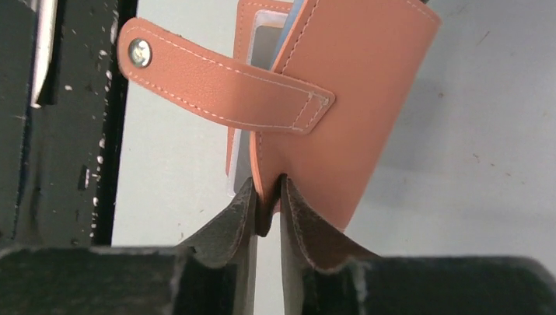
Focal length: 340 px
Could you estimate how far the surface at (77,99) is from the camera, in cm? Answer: 26 centimeters.
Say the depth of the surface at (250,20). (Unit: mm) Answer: 164 millimeters.
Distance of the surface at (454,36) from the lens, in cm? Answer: 27 centimeters.
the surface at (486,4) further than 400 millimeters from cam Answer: No.
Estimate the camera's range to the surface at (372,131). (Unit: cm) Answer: 14 centimeters.
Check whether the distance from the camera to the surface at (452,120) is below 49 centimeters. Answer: Yes.
